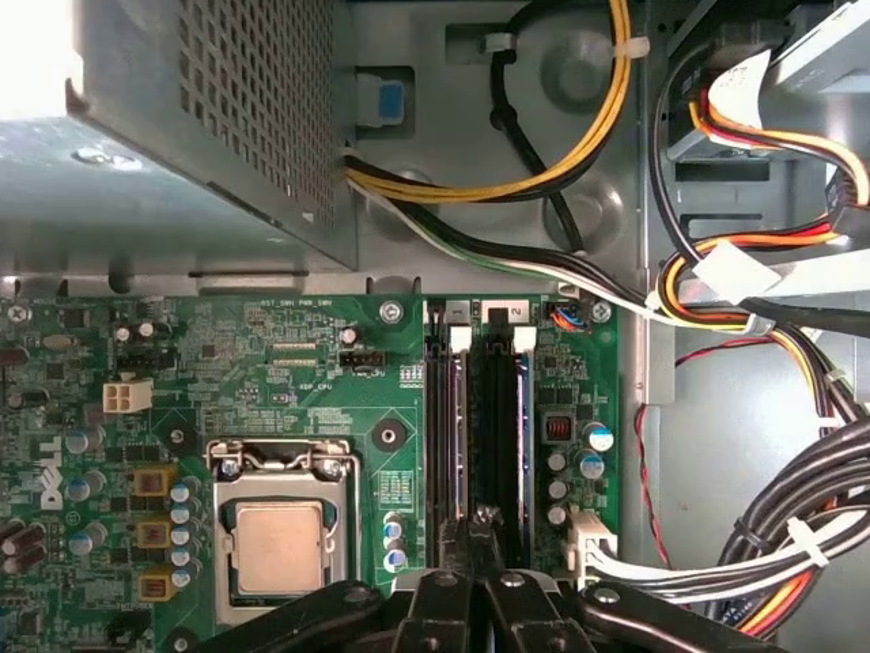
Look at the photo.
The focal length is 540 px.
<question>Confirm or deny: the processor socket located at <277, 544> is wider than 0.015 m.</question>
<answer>yes</answer>
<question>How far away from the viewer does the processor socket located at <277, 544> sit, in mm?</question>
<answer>184 mm</answer>
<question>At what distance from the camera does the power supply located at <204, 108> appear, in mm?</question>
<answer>72 mm</answer>
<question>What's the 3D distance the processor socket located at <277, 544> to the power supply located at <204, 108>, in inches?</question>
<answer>6.1 in</answer>
